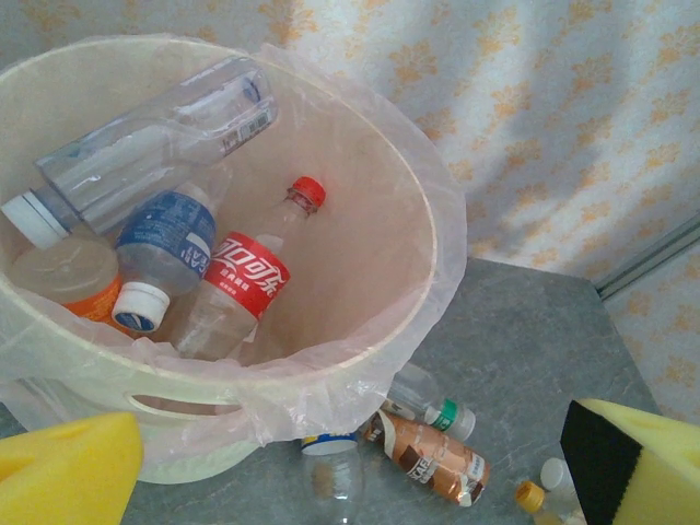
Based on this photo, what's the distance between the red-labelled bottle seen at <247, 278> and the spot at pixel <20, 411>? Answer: 15.5 centimetres
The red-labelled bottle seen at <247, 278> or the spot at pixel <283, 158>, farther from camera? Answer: the spot at pixel <283, 158>
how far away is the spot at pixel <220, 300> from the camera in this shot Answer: 31.3 centimetres
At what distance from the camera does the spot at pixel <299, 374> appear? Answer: 18.3 centimetres
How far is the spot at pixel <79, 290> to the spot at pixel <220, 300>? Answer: 9.0 centimetres
